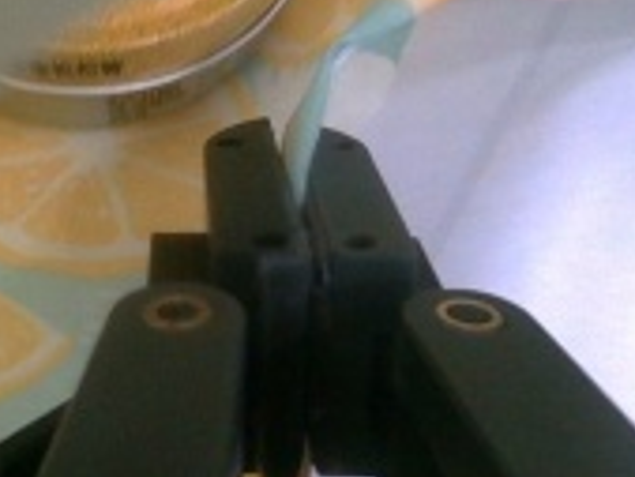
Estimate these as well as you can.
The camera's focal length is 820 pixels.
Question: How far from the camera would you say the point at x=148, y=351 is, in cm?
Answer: 7.0cm

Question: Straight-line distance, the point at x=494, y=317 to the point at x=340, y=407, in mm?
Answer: 18mm

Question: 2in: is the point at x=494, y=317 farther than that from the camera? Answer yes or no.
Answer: yes

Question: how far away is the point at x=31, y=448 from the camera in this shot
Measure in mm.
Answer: 64mm

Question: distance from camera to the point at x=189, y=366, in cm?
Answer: 6.9cm

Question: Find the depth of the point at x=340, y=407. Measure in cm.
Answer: 8.4cm

